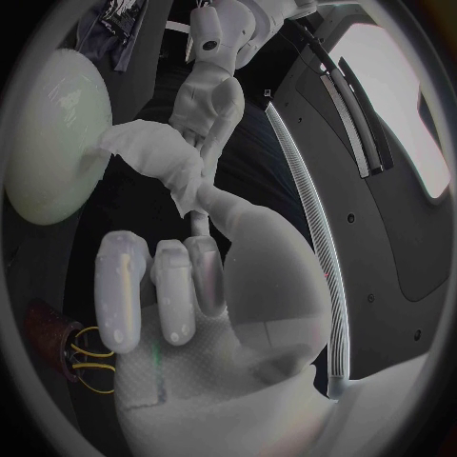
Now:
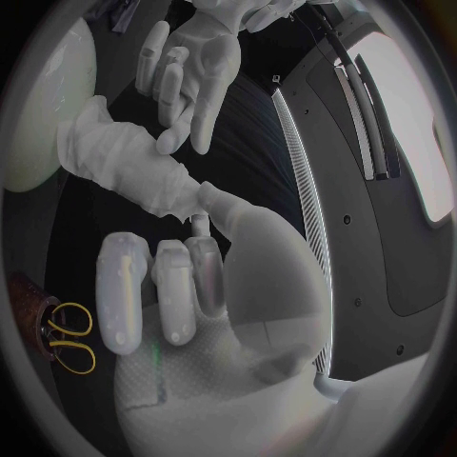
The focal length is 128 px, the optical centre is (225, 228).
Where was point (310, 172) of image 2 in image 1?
[310, 179]
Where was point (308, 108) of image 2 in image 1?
[301, 116]
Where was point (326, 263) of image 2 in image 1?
[335, 265]
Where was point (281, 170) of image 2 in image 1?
[281, 182]
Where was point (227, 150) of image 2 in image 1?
[228, 171]
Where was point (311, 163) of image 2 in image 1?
[310, 169]
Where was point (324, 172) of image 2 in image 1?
[323, 176]
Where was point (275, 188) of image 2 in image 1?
[277, 200]
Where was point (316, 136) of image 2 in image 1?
[312, 142]
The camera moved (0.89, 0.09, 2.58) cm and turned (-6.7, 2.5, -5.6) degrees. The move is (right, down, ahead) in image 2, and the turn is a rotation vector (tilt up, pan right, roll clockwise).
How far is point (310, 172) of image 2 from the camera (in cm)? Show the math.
Match in image 1: (310, 179)
Lens distortion: too large to triangulate
Estimated depth ≈ 135.4 cm
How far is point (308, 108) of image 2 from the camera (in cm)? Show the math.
Match in image 1: (301, 116)
Lens distortion: too large to triangulate
Estimated depth ≈ 135.9 cm
